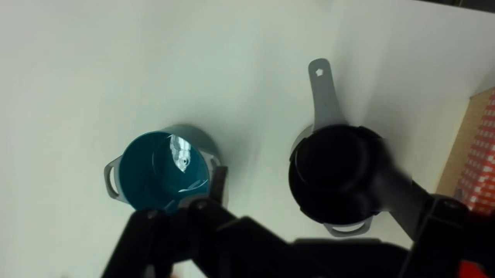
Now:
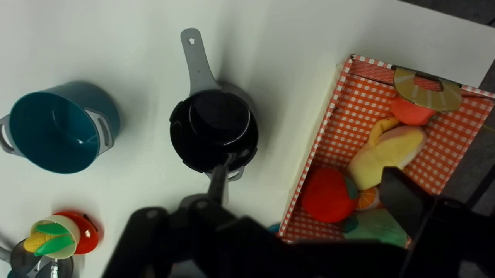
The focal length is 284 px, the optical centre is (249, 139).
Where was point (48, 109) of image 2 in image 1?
[150, 152]
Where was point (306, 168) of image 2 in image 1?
hidden
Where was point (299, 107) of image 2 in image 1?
[425, 146]
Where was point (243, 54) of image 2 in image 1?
[359, 88]
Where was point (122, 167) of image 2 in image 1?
hidden
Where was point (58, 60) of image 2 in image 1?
[164, 103]
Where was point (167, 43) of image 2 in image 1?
[275, 81]
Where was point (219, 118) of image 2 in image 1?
[329, 160]
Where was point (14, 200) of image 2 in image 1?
[99, 253]
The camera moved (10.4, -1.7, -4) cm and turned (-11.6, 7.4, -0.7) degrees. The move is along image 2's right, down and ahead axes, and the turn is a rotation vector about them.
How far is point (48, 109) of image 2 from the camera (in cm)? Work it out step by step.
Same point in image 1: (150, 152)
Lens distortion: small
Without the rotation = (150, 152) rotated by (11.6, -7.4, 0.7) degrees = (105, 92)
Parallax in x = 105 − 48 = 57 px
Pixels from centre = 105 − 249 = -144 px
Depth = (focal length × move right − pixels from centre × move ahead) / parallax = (284 × 10.4 − (-144) × (-4)) / 57 = (2953.6 − 576) / 57 = 2377.6 / 57 = 41.7 cm
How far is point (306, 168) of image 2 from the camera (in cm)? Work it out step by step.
Same point in image 1: hidden, so can't triangulate
Depth by eye ≈ 35.6 cm
